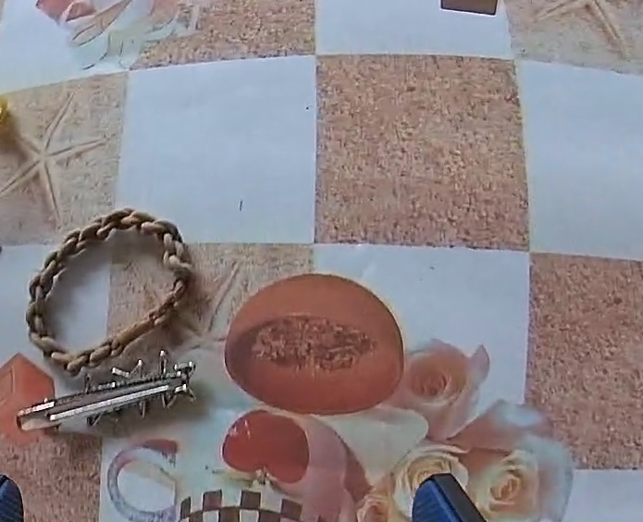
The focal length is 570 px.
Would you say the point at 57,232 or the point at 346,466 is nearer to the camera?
the point at 346,466

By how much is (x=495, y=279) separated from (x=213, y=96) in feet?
0.356

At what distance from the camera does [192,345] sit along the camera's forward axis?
0.173 m

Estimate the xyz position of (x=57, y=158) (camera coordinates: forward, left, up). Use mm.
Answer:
(189, 94, 39)

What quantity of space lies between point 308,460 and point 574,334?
0.091m

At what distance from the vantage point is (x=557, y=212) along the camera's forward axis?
0.552 feet

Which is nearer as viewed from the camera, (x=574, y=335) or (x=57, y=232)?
(x=574, y=335)

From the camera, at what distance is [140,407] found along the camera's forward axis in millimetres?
170

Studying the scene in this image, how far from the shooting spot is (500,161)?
17.2cm

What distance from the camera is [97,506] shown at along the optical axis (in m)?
0.168

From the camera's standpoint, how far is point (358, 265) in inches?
6.78

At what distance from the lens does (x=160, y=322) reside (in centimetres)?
17.2

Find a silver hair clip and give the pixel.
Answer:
(110, 403)

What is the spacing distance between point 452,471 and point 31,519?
0.147 metres

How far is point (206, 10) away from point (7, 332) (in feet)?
0.454

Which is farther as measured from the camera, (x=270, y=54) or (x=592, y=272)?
(x=270, y=54)

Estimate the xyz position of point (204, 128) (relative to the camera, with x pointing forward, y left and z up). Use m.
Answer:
(0.184, 0.038, 0.045)

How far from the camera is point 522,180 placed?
171 millimetres

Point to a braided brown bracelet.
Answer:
(109, 302)
